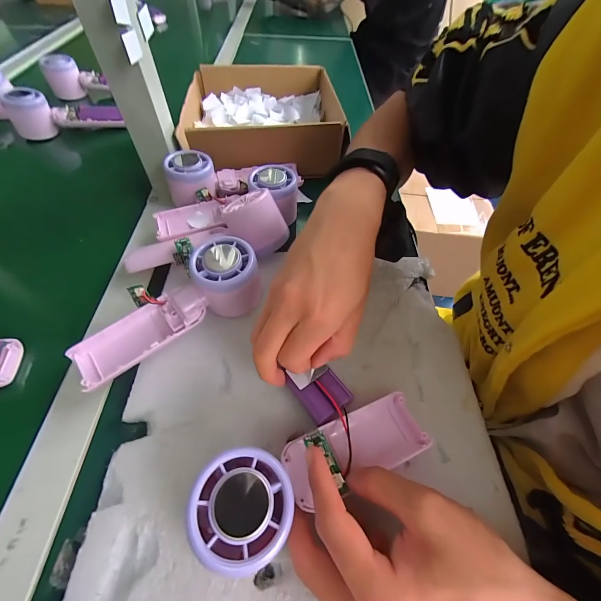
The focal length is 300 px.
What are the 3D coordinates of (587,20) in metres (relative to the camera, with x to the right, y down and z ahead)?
(0.168, -0.164, 0.173)

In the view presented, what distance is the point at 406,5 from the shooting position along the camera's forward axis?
3.166 feet

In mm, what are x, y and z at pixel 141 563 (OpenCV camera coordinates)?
(-97, 161, 181)

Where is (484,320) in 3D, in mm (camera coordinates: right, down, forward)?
(155, 17, 250)

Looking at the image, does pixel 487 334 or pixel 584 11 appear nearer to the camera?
pixel 584 11

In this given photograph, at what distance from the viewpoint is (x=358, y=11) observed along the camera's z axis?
938mm

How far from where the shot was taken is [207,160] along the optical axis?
1.155ft

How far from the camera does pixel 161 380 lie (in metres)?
0.243

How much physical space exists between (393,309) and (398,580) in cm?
20.1

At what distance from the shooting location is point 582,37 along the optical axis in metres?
0.175

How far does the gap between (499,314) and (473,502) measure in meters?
0.136

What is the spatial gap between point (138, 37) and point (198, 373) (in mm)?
324

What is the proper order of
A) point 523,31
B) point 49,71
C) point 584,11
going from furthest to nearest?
1. point 49,71
2. point 523,31
3. point 584,11

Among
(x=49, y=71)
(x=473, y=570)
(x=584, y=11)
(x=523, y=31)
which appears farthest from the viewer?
(x=49, y=71)

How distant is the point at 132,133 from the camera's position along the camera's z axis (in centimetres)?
34.0

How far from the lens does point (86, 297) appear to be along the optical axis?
0.694m

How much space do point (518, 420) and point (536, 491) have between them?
5.5 centimetres

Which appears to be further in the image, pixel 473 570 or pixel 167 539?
pixel 167 539

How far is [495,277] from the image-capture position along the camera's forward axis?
23.7 cm

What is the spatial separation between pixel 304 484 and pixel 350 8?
125.6 centimetres

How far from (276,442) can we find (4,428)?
0.945 ft

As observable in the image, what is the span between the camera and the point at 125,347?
0.242m
